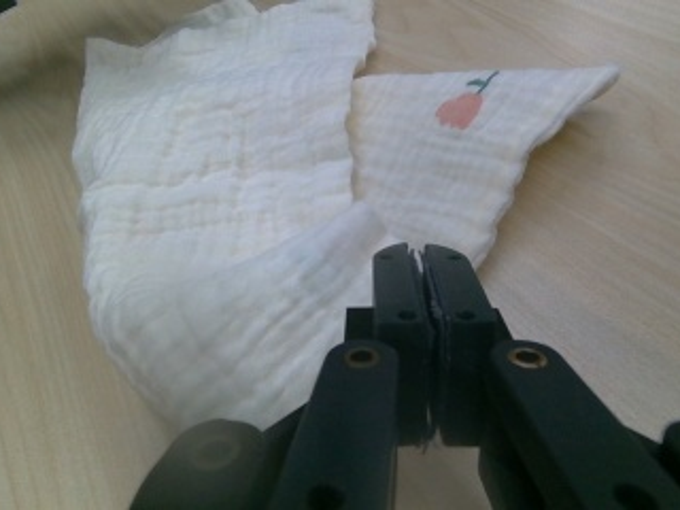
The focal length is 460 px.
The range from the camera to point <141, 285> is 16.0 centimetres.
In camera coordinates, point <202, 49> has a depth of 26.5 centimetres.
In this image, point <18, 298> is behind point <504, 351> by roughly 13.6 centimetres.
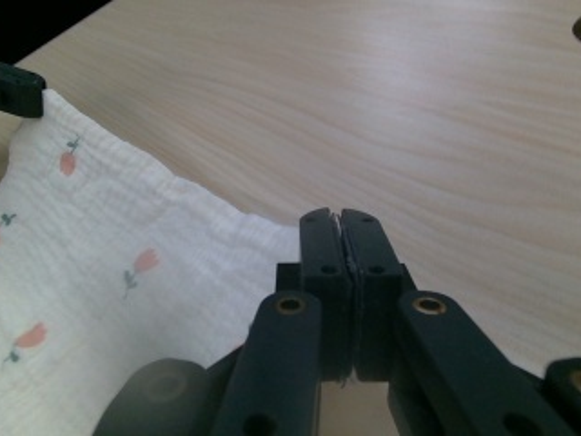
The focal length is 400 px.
The range from the camera to point <394, 269> is 7.9 centimetres.
In camera coordinates, point <425, 142> has a depth of 22.0 centimetres.
In this image, point <271, 171> is behind point <365, 287> by roughly 16.4 centimetres.
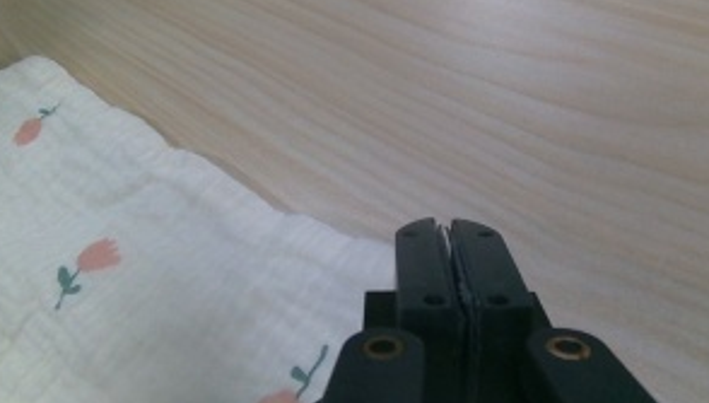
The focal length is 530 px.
The range from the camera to point <442, 375> is 7.7 centimetres.
In camera coordinates, point <502, 203> has a depth of 15.4 centimetres.
